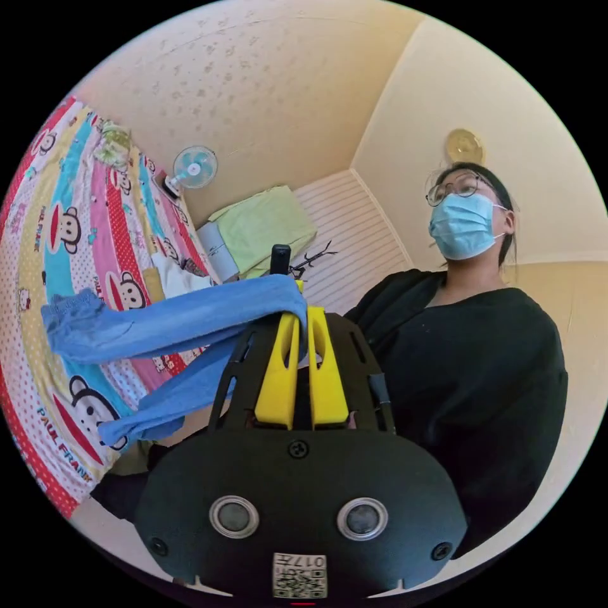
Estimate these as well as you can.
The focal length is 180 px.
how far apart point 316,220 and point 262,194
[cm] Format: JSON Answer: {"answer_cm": 89.8}
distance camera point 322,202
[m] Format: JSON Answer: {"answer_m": 2.510}
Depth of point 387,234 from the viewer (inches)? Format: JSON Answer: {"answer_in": 107.9}
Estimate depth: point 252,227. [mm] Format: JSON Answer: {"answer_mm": 2166}
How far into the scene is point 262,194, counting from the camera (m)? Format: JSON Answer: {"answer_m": 2.103}
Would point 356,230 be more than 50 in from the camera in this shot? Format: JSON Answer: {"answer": true}
